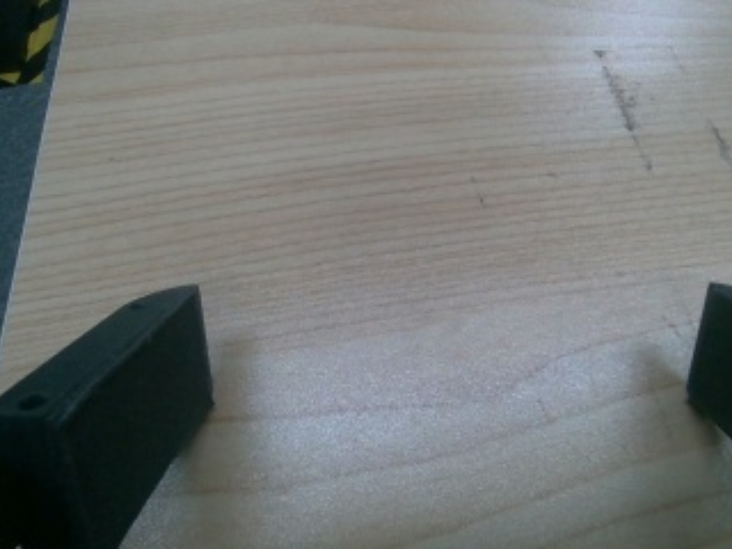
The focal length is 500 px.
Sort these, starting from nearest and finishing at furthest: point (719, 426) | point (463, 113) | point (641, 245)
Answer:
point (719, 426)
point (641, 245)
point (463, 113)

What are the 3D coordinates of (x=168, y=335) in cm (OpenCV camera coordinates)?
(-2.9, 0.9, 7.5)

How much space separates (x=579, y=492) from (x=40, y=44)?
4.323ft

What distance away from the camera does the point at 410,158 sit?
122mm

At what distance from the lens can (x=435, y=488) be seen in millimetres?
88

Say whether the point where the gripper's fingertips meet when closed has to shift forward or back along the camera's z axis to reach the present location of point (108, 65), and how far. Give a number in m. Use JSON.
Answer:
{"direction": "forward", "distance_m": 0.031}

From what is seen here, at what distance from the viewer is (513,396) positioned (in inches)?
3.73

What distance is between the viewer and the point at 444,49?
0.139 m

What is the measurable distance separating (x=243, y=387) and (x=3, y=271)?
0.920 m

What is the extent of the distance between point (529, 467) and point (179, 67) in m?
0.135

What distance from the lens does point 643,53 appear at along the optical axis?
13.4 centimetres

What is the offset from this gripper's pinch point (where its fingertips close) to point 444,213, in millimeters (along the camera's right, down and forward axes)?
(2, -21, 2)

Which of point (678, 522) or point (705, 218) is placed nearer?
point (678, 522)

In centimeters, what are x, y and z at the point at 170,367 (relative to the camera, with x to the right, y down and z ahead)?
(-2.9, 1.4, 7.5)

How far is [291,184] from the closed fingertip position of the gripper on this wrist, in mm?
46

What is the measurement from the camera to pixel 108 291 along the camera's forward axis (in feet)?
0.362

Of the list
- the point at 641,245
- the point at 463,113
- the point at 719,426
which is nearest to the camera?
the point at 719,426

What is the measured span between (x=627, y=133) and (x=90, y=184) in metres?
0.134

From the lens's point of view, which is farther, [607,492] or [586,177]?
[586,177]

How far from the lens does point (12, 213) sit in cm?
87.9

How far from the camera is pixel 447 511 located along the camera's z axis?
0.284 ft

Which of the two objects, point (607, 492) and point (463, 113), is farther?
point (463, 113)

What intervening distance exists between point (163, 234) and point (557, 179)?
0.093 metres

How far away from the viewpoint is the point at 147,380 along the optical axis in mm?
70

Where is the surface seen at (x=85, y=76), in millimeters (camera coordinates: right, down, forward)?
(-77, -55, 142)

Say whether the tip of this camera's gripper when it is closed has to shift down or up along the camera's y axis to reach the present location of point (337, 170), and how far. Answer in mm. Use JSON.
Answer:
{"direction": "up", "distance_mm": 33}
